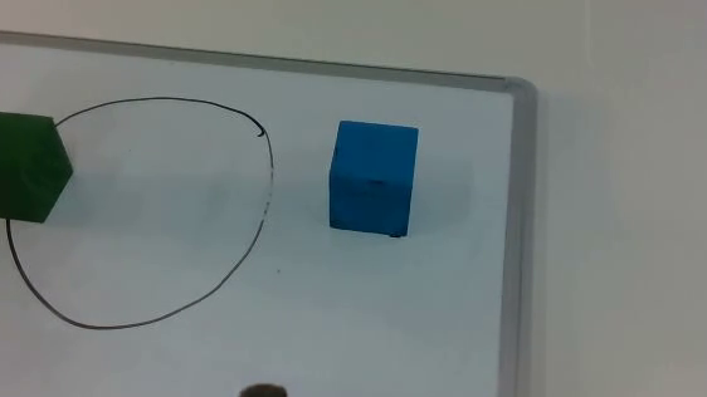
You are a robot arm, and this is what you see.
need width of the blue cube at 370,179
Report lengths in cm. Format: JSON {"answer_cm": 4.8}
